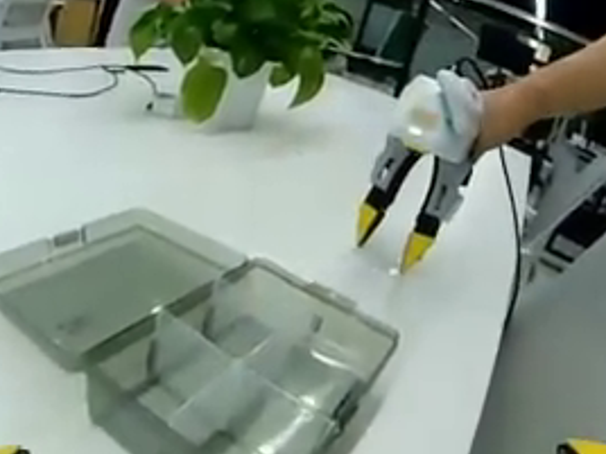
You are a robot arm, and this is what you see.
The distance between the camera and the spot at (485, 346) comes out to 0.402 meters.
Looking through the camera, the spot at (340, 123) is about 1.075 meters away.
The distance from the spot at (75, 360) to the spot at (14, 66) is 0.887 meters.
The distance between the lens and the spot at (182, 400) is 0.257 meters.
